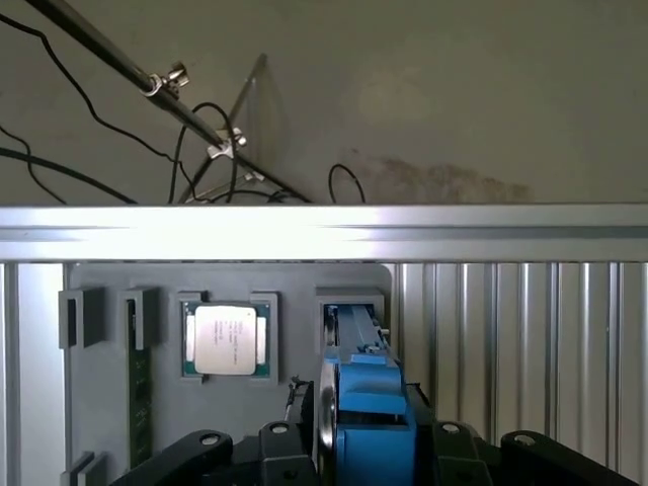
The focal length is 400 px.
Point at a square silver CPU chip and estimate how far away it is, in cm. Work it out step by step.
Position in the image: (226, 349)
Edges: (225, 373), (227, 305)
Size in pixels = √((227 - 225)² + (373 - 305)²) = 68 px
Real size ≈ 4.2 cm
Distance = focal length · real size / size in pixels = 400 · 4.2 / 68 = 24.7 cm
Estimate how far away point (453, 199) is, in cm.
110.1
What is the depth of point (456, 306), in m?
0.262
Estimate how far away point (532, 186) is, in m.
1.097
